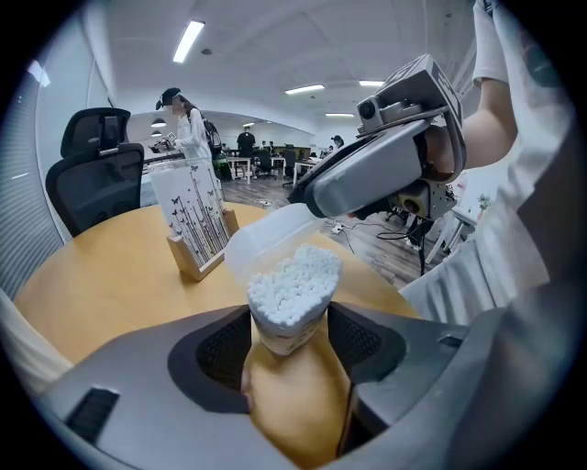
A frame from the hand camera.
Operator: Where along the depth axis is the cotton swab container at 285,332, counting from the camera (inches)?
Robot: 3
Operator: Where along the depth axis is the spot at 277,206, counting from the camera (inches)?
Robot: 98
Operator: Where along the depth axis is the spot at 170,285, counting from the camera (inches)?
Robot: 6
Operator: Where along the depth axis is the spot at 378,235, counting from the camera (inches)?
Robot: 71
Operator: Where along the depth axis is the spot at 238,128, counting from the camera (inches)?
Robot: 160
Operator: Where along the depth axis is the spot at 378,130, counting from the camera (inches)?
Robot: 4
